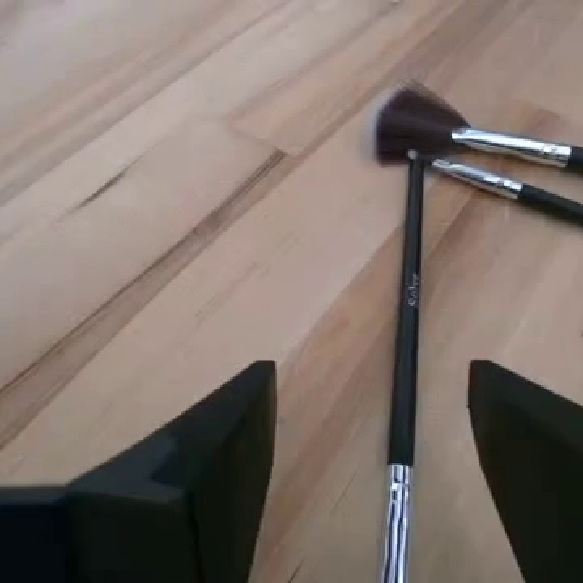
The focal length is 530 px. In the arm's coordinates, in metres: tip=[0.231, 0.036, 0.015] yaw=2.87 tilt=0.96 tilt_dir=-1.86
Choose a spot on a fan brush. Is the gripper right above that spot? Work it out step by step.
Fan brush: pixel (408, 276)
Where the gripper would land: (365, 439)
Error right in the image ≈ 0.014 m
Error up in the image ≈ 0.049 m
Image right, in the arm's axes = (cos(yaw), sin(yaw)) = (cos(2.87), sin(2.87)) = (-0.963, 0.268)
Image up, in the arm's axes = (-sin(yaw), cos(yaw)) = (-0.268, -0.963)
Move = error right * image right + error up * image up = 0.014 * (-0.963, 0.268) + 0.049 * (-0.268, -0.963) = (-0.027, -0.043) m
Goal = tip + move = (0.231, 0.036) + (-0.027, -0.043) = (0.204, -0.007) m
Length of the move = sqrt((-0.027)^2 + (-0.043)^2) = 0.051 m
Lined up (within 0.02 m)? 0.051 >= 0.02, so no
